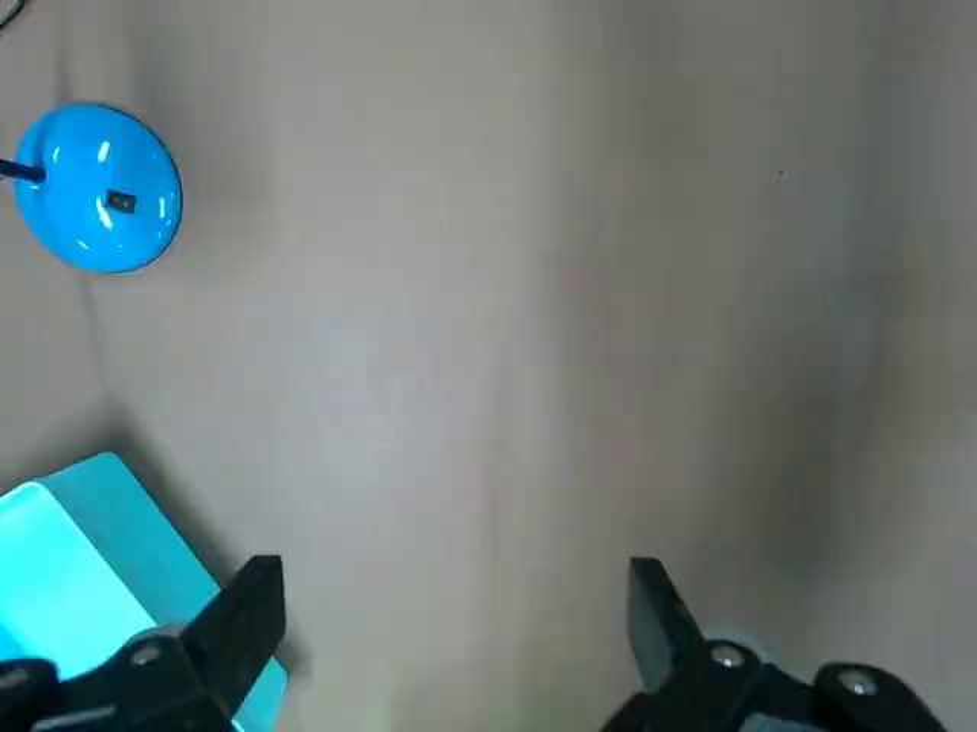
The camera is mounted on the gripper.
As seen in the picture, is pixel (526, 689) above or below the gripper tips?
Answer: Below
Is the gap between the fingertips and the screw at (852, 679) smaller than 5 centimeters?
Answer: No
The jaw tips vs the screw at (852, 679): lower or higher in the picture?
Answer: Higher
